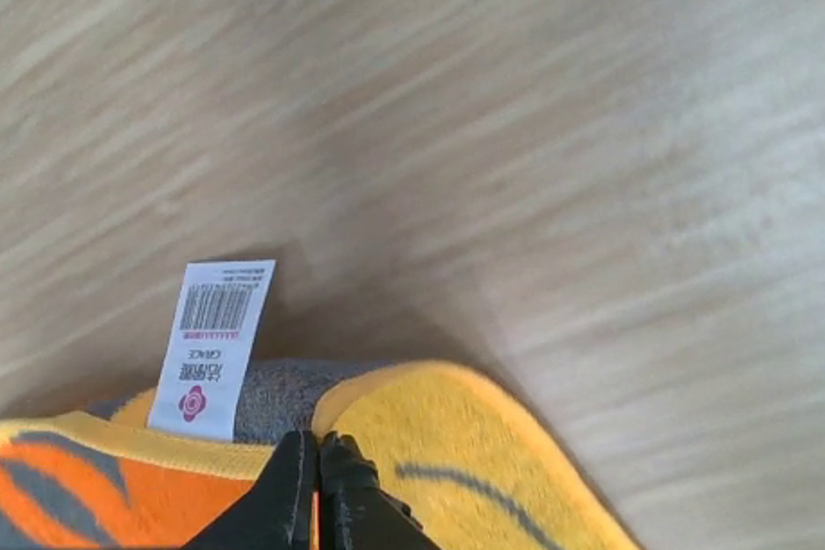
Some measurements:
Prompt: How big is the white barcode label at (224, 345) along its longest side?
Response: ~4.8cm.

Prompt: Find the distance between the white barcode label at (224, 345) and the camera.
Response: ~18.4cm.

